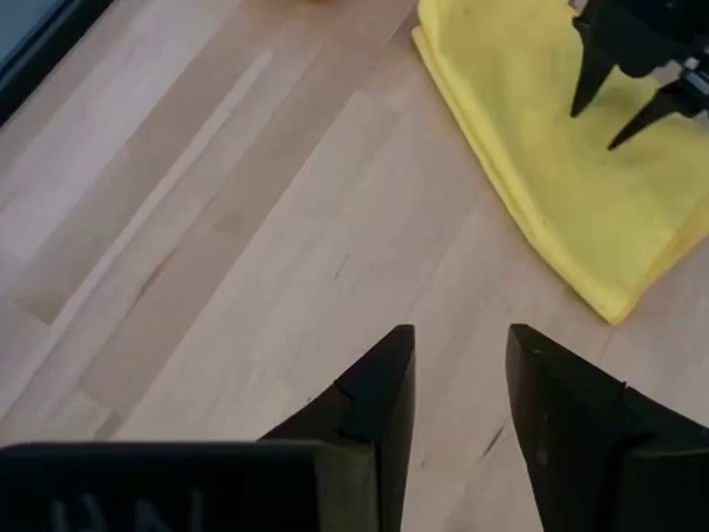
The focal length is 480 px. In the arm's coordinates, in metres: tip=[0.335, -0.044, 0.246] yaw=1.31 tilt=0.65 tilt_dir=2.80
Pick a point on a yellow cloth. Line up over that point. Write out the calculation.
Yellow cloth: pixel (613, 212)
Spot straight below the gripper: (409, 400)
Offset right in the image ≈ 0.162 m
Offset up in the image ≈ 0.143 m
Image right, in the arm's axes = (cos(yaw), sin(yaw)) = (cos(1.31), sin(1.31)) = (0.258, 0.966)
Image up, in the arm's axes = (-sin(yaw), cos(yaw)) = (-0.966, 0.258)
Move = offset right · image right + offset up · image up = 0.162 · (0.258, 0.966) + 0.143 · (-0.966, 0.258) = (-0.096, 0.193) m
Target = tip + move = (0.335, -0.044) + (-0.096, 0.193) = (0.239, 0.149) m
Distance to move = √((-0.096)² + 0.193²) = 0.216 m
Lined up before moving (within 0.02 m)? 0.216 ≥ 0.02, so no
